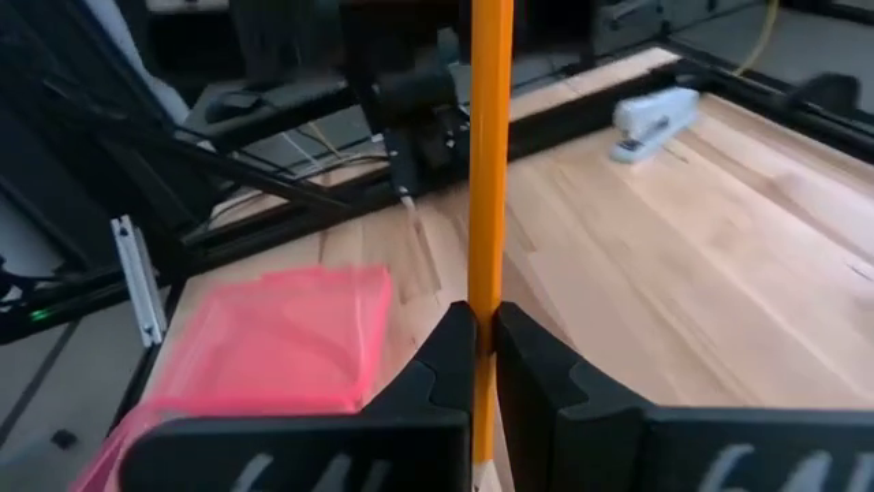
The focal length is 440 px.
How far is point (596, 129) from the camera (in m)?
0.577
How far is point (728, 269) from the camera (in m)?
0.359
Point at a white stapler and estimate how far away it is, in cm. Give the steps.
Location: (650, 116)
Edge pixels: (647, 96), (660, 146)
Span in pixels = √((660 − 647)² + (146 − 96)²) = 52 px
Real span ≈ 5.9 cm
Depth = focal length × real span ÷ span in pixels = 440 × 5.9 ÷ 52 = 49.9 cm
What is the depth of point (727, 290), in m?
0.345
